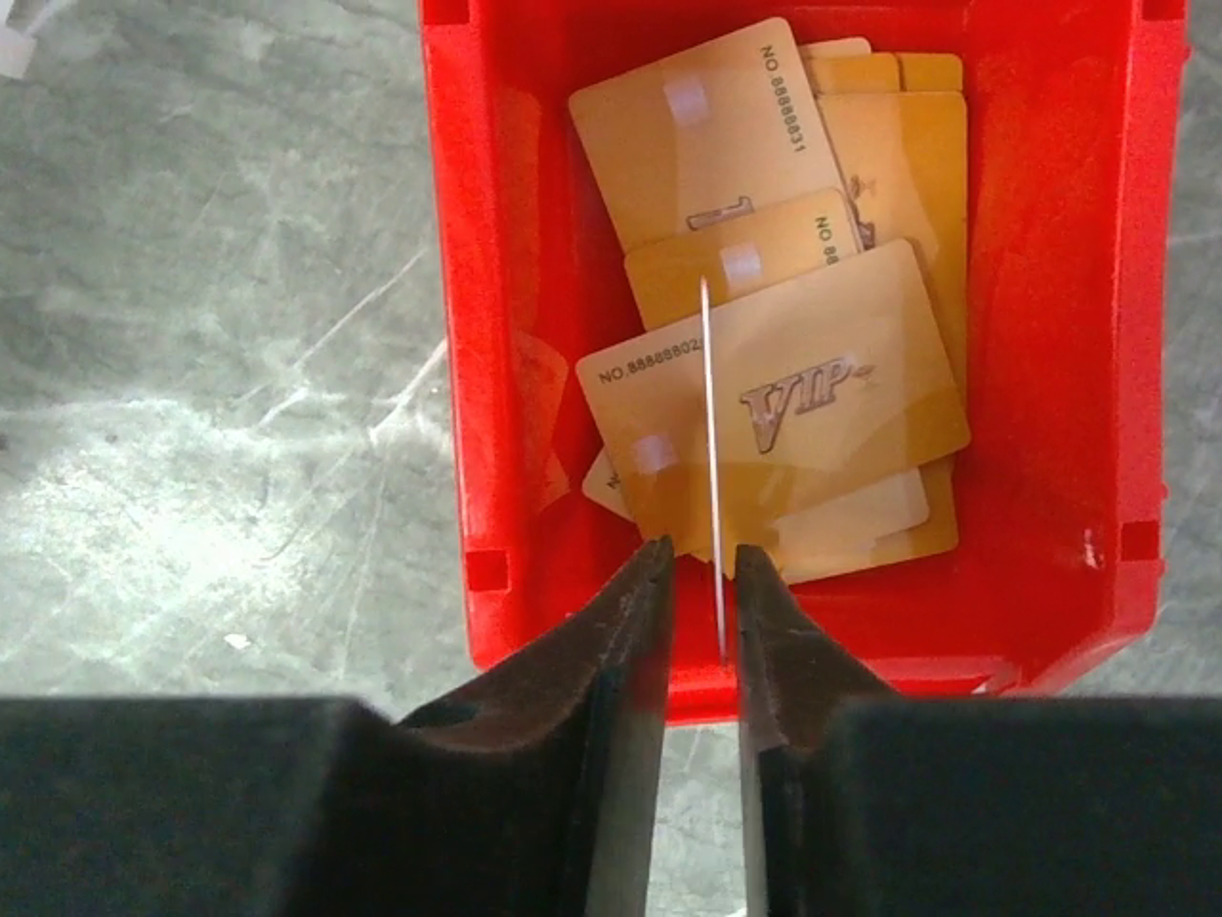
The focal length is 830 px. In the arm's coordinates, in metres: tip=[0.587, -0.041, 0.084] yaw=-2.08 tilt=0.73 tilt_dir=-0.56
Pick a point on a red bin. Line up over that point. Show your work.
Red bin: at (995, 619)
Spot straight below the gripper: (700, 498)
Offset right in the image ≈ 0.069 m
Offset up in the image ≈ -0.025 m
Image right, in the arm's axes = (cos(yaw), sin(yaw)) = (cos(-2.08), sin(-2.08)) = (-0.487, -0.873)
Image up, in the arm's axes = (-sin(yaw), cos(yaw)) = (0.873, -0.487)
Move = offset right * image right + offset up * image up = 0.069 * (-0.487, -0.873) + (-0.025) * (0.873, -0.487) = (-0.055, -0.048) m
Goal = tip + move = (0.587, -0.041) + (-0.055, -0.048) = (0.532, -0.089) m
Distance to move = sqrt((-0.055)^2 + (-0.048)^2) = 0.073 m
Lined up already (within 0.02 m)? 0.073 >= 0.02, so no
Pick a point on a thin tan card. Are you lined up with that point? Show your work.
Thin tan card: at (697, 128)
Spot straight below the gripper: (700, 498)
Offset right in the image ≈ 0.000 m
Offset up in the image ≈ 0.088 m
Image right, in the arm's axes = (cos(yaw), sin(yaw)) = (cos(-2.08), sin(-2.08)) = (-0.487, -0.873)
Image up, in the arm's axes = (-sin(yaw), cos(yaw)) = (0.873, -0.487)
Move = offset right * image right + offset up * image up = 0.000 * (-0.487, -0.873) + 0.088 * (0.873, -0.487) = (0.077, -0.043) m
Goal = tip + move = (0.587, -0.041) + (0.077, -0.043) = (0.664, -0.084) m
Distance to move = sqrt(0.077^2 + (-0.043)^2) = 0.088 m
Lined up (within 0.02 m)? 0.088 >= 0.02, so no
